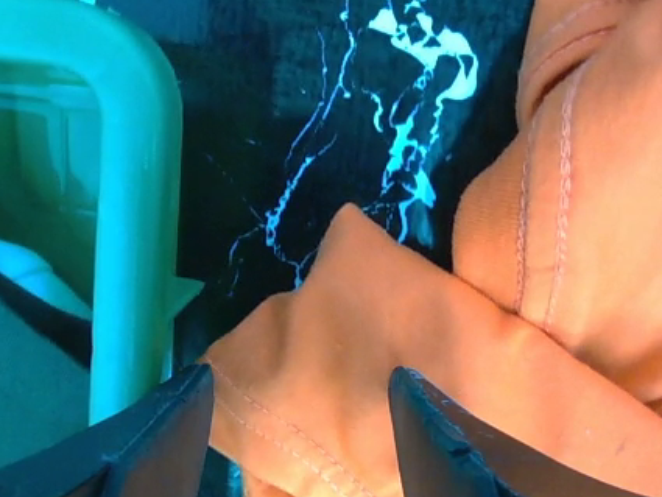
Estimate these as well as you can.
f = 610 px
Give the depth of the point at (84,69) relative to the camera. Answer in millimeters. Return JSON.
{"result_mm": 100}

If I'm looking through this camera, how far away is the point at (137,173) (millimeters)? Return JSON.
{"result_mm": 104}

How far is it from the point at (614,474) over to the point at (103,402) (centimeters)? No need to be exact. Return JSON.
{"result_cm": 12}

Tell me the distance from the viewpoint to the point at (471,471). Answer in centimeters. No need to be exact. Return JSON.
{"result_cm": 8}

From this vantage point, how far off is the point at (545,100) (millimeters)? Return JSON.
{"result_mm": 132}

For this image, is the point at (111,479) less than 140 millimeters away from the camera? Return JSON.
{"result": true}

